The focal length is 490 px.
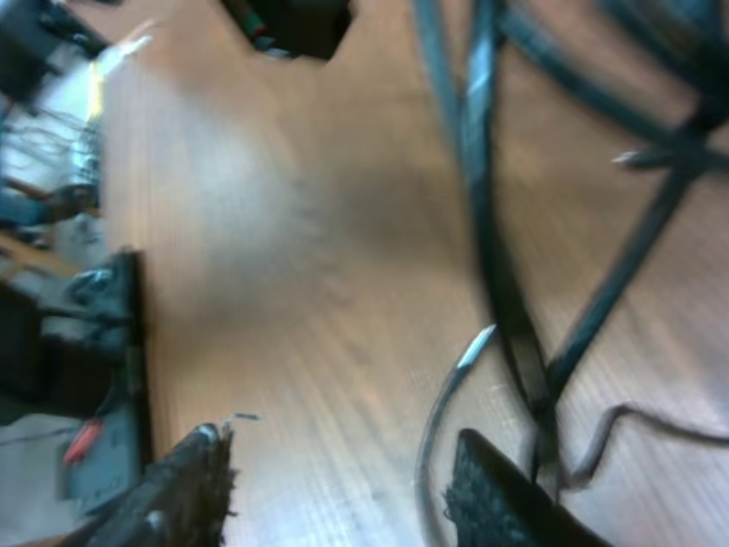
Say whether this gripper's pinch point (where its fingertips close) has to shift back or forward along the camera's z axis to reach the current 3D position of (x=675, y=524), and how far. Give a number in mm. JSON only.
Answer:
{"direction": "forward", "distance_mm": 133}

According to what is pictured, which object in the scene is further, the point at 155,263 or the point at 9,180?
the point at 9,180

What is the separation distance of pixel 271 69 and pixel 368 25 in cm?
12.0

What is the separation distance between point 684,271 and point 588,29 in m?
0.194

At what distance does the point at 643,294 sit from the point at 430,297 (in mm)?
124

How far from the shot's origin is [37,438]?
1682mm

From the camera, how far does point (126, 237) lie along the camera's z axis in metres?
0.542

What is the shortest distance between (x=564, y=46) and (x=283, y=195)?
252 millimetres

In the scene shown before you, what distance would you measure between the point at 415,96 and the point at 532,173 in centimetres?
13.3

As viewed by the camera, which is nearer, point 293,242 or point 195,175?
point 293,242

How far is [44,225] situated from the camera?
186.7 cm

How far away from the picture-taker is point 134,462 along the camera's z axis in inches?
14.71

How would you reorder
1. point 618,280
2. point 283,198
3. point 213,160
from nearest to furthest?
point 618,280
point 283,198
point 213,160

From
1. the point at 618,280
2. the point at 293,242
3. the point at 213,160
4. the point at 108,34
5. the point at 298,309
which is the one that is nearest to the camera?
the point at 618,280

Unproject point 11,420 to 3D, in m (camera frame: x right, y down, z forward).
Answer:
(-0.260, 0.108, 0.350)

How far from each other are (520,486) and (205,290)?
1.343 ft

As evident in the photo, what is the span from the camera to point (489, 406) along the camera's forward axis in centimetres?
28.7

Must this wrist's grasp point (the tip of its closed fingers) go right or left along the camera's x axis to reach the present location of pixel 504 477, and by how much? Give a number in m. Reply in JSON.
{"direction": "right", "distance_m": 0.024}

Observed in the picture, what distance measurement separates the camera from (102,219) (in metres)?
0.586

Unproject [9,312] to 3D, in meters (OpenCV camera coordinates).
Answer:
(-0.250, 0.027, 0.336)

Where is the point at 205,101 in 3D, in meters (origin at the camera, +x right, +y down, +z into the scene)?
(-0.188, -0.203, 0.572)

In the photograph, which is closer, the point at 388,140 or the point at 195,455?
the point at 195,455

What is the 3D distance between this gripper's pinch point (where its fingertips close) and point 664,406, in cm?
21.7

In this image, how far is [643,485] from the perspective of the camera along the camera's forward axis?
0.239 m

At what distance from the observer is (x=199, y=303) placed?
441 mm

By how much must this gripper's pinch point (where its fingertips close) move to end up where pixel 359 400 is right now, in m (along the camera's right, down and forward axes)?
(0.000, 0.050, 0.233)

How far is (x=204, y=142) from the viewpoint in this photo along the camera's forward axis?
541 millimetres
